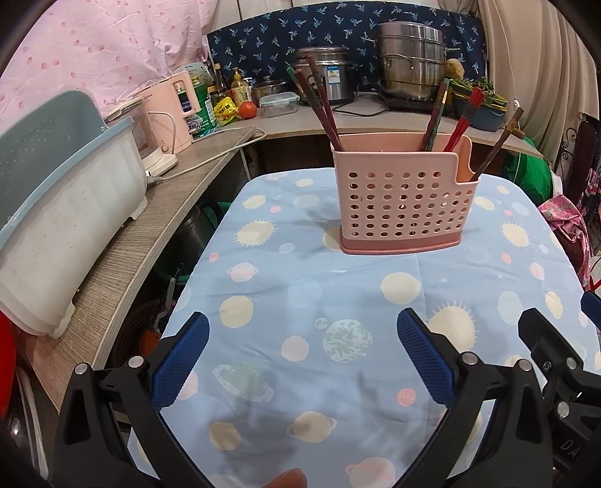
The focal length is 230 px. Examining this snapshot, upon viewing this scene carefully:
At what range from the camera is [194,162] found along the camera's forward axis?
493 mm

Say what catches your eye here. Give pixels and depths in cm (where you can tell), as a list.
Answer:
- pink holder [402,199]: 24.2 cm
- chopsticks [320,111]
- worktop [300,300]: 27.1 cm

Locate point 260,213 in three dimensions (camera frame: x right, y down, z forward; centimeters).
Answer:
(-7.3, -5.4, 41.1)

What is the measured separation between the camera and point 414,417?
152mm

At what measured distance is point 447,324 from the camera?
0.689 feet

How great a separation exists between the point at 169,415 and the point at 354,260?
30.8cm

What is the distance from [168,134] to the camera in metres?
0.54

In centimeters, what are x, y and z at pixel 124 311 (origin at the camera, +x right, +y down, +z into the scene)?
(-22.7, 8.7, 22.2)

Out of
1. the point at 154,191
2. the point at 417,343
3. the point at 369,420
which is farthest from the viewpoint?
the point at 154,191

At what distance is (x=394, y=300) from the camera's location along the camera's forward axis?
247 mm

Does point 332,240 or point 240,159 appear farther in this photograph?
point 240,159

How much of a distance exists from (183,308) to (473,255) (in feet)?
1.38

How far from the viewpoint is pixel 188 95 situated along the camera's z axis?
0.53 metres

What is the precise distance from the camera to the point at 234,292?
11.52 inches

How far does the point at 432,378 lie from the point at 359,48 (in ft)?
4.13

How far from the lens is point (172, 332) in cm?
25.9

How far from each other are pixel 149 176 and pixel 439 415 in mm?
636
